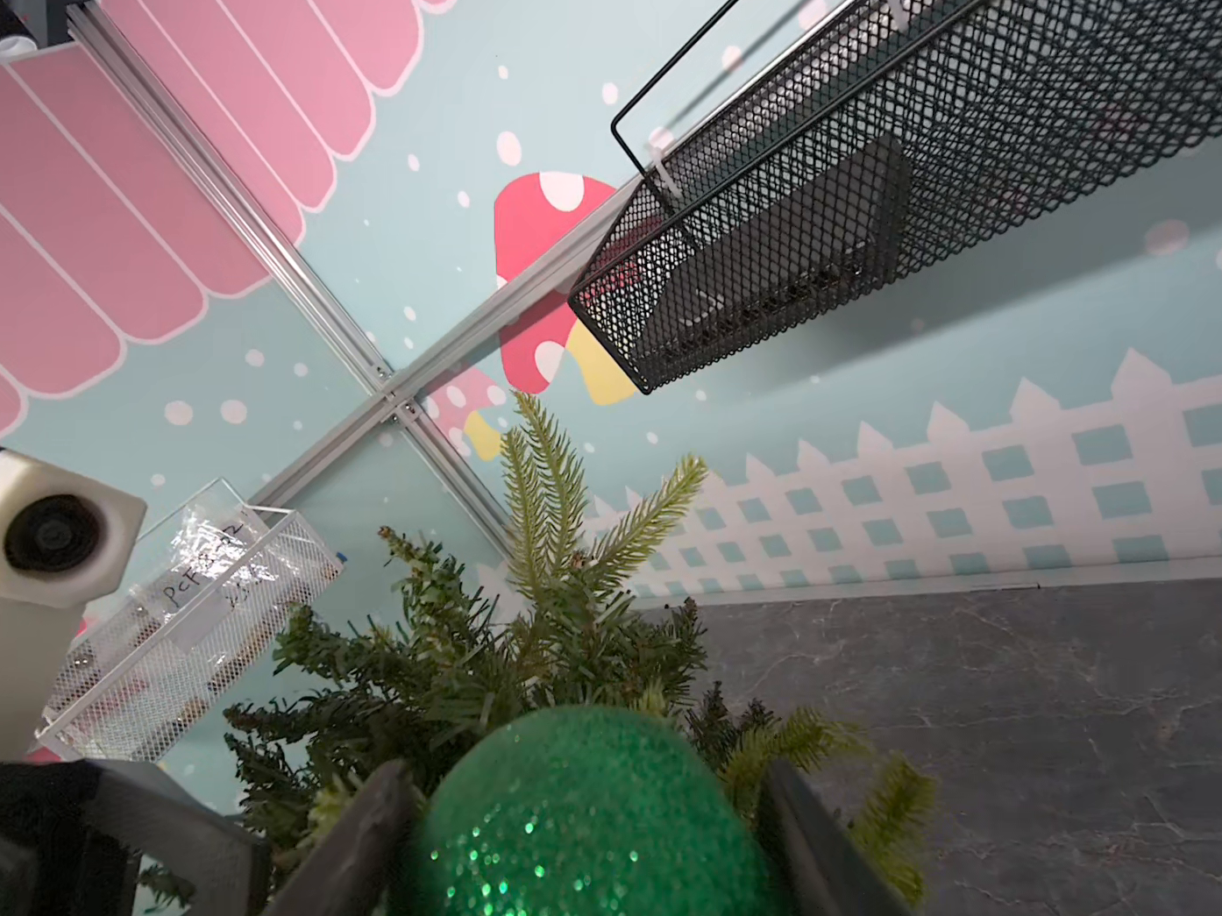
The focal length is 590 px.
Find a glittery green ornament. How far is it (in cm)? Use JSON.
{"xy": [586, 873], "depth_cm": 6.7}
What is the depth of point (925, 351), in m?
0.463
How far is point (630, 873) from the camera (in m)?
0.067
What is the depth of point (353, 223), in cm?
70.9
